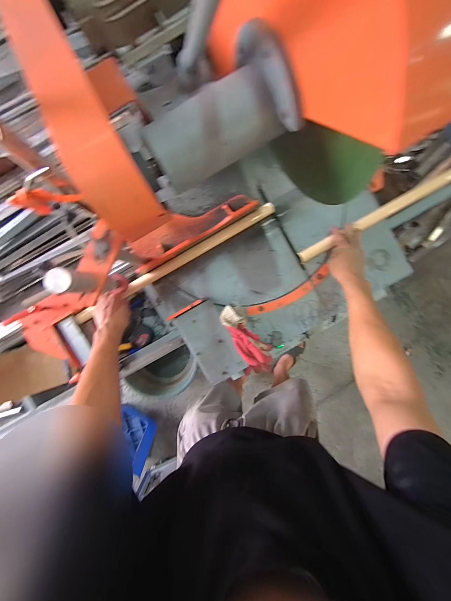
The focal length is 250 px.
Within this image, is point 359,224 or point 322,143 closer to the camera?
point 322,143

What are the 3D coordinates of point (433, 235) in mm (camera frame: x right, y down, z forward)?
(1063, -332, 1276)

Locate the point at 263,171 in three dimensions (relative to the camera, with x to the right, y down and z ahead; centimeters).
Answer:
(10.0, -33.9, 65.8)

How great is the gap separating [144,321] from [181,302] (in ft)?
0.582

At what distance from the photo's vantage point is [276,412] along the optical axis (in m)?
0.728

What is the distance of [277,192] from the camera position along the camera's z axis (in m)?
0.659

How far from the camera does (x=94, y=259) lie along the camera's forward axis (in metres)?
0.433

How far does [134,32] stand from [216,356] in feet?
2.176

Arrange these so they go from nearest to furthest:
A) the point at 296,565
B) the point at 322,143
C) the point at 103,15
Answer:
the point at 296,565, the point at 322,143, the point at 103,15

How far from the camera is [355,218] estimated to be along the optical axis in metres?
0.659

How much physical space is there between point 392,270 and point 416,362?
3.595 feet

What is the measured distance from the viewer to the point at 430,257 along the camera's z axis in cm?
136.3

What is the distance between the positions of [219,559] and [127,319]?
47.5cm

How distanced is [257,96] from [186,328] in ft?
1.628

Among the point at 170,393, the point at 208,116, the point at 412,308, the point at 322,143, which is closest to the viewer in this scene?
the point at 208,116

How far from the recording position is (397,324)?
134.1cm

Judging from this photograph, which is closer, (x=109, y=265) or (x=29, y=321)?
(x=109, y=265)

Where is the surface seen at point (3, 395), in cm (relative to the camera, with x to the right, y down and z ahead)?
(-68.1, 29.1, 76.7)

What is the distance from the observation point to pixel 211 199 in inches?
26.06

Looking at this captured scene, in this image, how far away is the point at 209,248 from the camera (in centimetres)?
65.7

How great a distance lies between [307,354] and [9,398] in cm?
129.3

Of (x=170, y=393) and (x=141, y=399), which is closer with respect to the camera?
(x=170, y=393)

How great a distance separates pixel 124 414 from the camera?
139.4 centimetres
